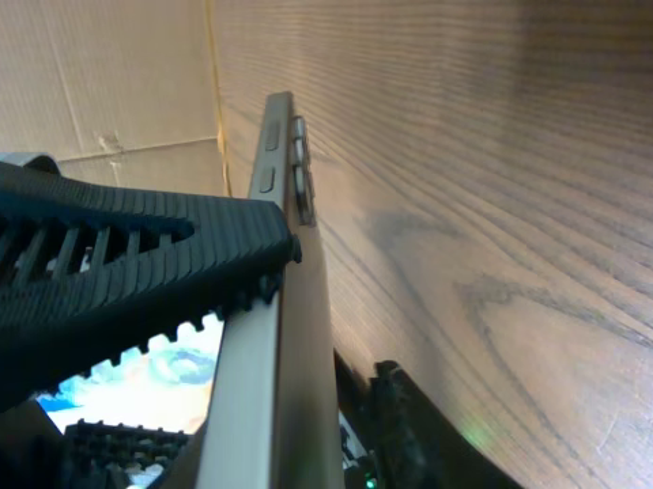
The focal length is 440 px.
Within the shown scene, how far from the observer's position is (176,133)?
2.262ft

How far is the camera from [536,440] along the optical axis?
213mm

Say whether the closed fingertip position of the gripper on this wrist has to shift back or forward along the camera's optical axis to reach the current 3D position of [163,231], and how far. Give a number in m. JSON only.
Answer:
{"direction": "back", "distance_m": 0.022}

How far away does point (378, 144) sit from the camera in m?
0.286

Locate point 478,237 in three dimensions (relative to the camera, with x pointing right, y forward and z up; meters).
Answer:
(0.074, 0.220, 0.004)

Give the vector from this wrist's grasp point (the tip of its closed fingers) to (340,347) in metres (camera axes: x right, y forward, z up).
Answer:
(0.018, 0.335, -0.065)

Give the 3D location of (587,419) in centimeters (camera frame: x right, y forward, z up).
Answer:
(10.6, 18.4, -7.1)

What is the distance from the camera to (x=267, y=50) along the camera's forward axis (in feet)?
1.441

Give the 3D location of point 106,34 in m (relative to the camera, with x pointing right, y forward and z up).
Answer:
(-0.308, 0.599, 0.295)

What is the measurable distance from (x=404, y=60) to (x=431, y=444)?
0.220 meters

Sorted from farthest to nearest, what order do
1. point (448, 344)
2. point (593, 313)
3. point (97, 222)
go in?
point (448, 344), point (593, 313), point (97, 222)

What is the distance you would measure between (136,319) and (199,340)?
912 millimetres

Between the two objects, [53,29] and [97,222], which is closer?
[97,222]

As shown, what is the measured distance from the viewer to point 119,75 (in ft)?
2.050

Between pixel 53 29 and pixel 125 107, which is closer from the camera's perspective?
pixel 53 29

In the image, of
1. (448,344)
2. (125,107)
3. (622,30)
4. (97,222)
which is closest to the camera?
(97,222)

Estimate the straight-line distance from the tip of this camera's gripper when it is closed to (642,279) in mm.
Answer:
125

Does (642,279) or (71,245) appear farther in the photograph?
(642,279)

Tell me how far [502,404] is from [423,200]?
0.115 m

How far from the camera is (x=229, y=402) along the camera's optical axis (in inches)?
2.39

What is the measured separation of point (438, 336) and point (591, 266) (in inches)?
4.66

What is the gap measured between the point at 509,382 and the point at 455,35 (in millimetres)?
167

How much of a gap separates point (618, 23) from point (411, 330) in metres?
0.207

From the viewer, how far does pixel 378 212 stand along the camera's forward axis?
0.305 metres

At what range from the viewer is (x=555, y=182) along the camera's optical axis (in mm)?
173

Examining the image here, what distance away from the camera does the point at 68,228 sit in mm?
75

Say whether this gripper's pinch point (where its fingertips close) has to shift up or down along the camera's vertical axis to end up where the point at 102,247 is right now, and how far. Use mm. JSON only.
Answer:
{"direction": "up", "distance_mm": 34}
